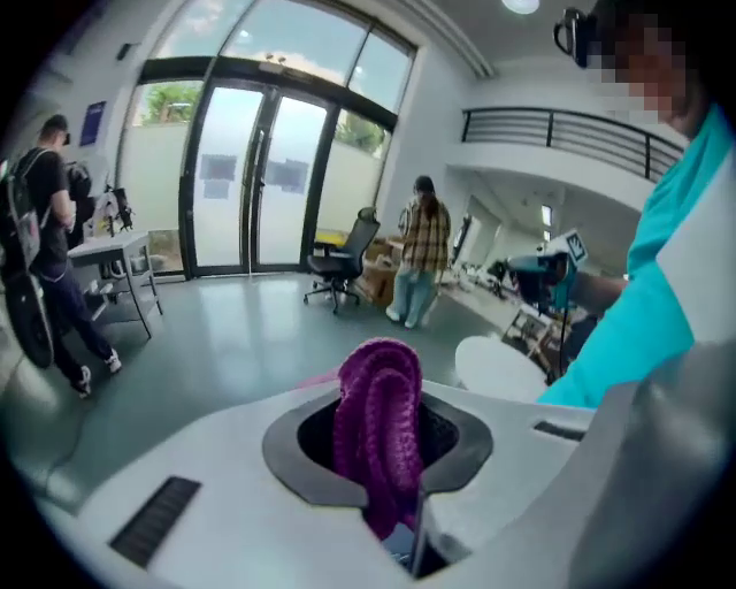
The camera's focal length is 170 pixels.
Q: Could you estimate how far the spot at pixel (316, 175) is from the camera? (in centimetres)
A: 202.2 centimetres
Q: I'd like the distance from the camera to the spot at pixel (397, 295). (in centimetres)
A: 195.5 centimetres
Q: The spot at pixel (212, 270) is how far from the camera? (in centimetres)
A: 181.7 centimetres
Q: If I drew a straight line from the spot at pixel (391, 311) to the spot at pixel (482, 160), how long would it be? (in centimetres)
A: 293.0 centimetres
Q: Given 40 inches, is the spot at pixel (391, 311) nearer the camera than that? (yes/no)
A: No
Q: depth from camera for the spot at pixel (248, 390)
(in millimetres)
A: 903 millimetres
